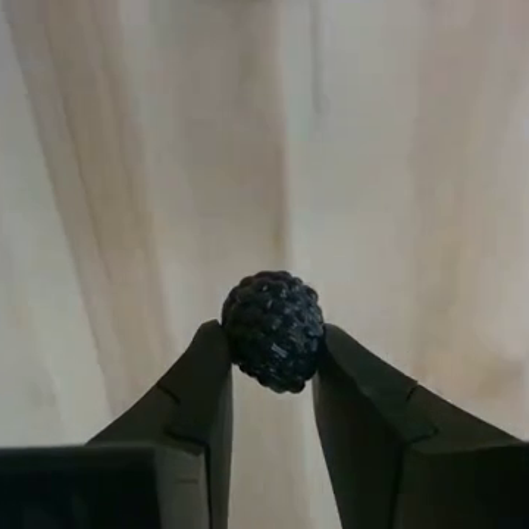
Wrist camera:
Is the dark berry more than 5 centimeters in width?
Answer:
no
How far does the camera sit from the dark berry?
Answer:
approximately 9.4 centimeters
